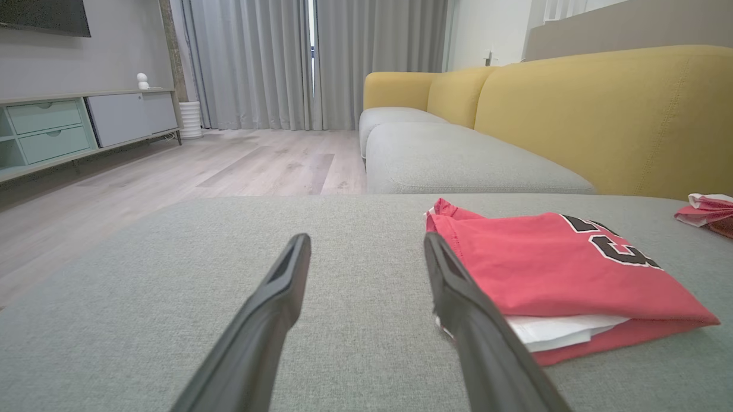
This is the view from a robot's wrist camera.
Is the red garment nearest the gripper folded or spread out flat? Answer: It is folded.
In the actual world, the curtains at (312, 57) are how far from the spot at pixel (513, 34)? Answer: Roughly 236.1 cm.
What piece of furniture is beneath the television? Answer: A long, low cabinet is beneath the television.
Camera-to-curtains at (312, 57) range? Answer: The depth is 348.5 cm.
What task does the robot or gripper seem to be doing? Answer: It seems to be handling or tidying clothes on a sofa.
